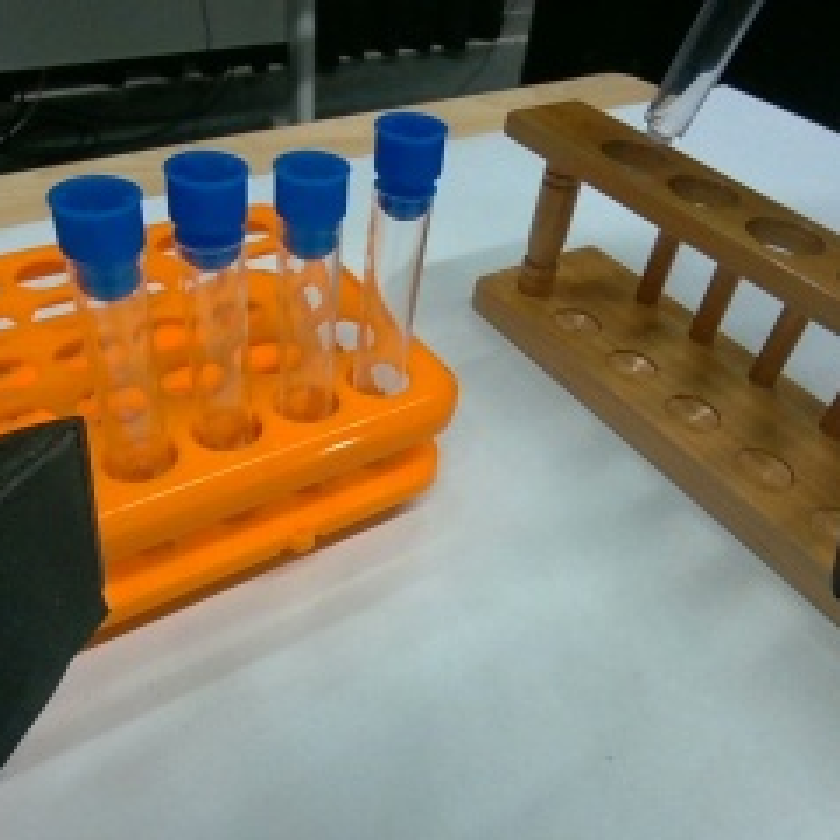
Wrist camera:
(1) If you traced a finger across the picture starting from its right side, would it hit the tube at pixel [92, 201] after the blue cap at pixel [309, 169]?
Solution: yes
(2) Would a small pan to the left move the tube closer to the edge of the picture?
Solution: no
